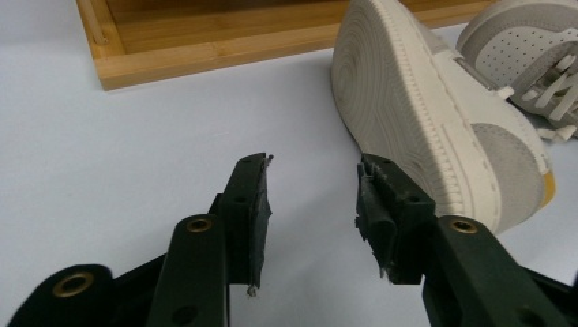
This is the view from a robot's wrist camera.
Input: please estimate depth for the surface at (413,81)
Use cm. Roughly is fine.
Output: Approx. 13 cm
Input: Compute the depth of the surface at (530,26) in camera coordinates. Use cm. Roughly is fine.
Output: Approx. 21 cm
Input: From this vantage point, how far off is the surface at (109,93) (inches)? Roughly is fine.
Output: Approx. 7 in
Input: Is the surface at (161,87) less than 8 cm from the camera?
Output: No
